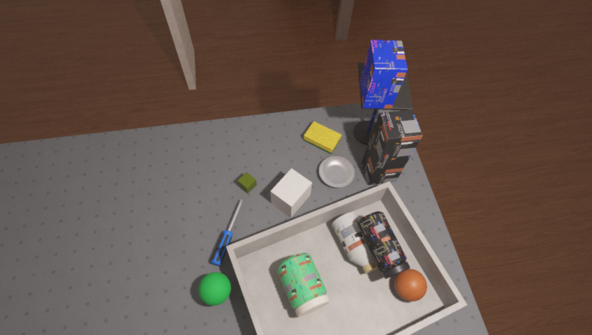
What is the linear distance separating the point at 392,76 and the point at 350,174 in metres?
0.296

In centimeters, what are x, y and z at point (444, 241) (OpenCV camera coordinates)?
(35.2, 17.5, 87.4)

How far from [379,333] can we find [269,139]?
53.9 centimetres

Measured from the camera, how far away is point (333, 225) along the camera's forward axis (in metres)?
0.842

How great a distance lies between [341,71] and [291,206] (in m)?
1.648

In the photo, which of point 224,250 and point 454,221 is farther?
point 454,221

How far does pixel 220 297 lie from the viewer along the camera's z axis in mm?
743

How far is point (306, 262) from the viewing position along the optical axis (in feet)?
2.497

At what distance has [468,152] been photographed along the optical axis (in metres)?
2.031

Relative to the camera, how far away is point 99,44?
2.348 meters

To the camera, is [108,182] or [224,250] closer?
[224,250]

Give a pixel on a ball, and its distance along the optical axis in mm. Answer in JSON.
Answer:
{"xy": [214, 288], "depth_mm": 739}

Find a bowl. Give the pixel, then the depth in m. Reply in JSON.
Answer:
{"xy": [336, 172], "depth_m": 0.953}

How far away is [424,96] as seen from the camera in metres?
2.221

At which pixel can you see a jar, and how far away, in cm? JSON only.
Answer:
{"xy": [382, 244], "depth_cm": 74.5}

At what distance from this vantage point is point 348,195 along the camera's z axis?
36.46 inches

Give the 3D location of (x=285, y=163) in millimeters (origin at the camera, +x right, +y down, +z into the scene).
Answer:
(-27, -10, 965)

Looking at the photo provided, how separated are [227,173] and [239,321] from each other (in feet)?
1.171

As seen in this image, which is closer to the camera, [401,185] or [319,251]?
[319,251]

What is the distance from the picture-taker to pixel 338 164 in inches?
37.95
